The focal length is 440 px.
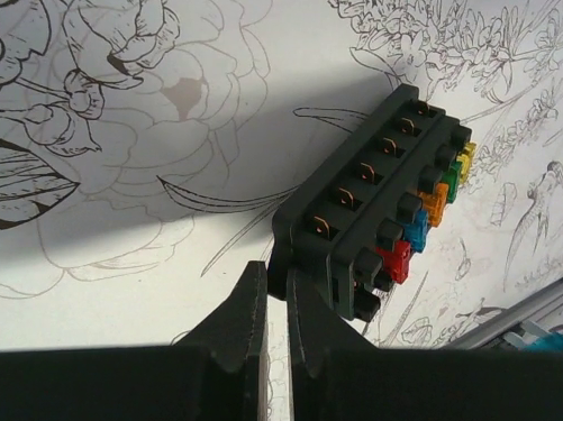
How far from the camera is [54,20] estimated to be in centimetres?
10.6

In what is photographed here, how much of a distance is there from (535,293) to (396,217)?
0.52m

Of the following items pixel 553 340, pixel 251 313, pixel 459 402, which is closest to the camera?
pixel 459 402

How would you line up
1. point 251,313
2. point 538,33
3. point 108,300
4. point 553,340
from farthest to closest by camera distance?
point 538,33, point 108,300, point 553,340, point 251,313

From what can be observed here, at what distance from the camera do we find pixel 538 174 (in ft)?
1.18

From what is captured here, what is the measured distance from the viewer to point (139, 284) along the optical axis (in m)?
0.16

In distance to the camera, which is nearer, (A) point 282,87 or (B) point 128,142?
(B) point 128,142

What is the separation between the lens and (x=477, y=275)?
380mm

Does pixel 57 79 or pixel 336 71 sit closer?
pixel 57 79

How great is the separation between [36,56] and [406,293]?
0.26 meters

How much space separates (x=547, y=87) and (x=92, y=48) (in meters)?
0.29

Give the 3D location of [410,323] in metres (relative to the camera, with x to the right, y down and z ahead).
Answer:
(0.100, 0.088, 0.336)

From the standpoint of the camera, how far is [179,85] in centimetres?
13.3

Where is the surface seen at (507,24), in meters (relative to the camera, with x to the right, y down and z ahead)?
(0.117, -0.096, 0.227)

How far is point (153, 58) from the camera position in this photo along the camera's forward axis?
0.12 meters

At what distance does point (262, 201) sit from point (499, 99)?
0.560ft

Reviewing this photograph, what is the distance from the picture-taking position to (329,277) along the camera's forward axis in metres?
0.14

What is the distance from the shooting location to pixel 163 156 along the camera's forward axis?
0.14 m

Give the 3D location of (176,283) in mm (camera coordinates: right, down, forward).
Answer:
(-40, 28, 168)

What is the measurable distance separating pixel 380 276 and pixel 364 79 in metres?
0.08

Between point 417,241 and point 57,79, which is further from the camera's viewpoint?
point 417,241

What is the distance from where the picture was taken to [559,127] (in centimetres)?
34.0

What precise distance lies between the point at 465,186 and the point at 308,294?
0.21m
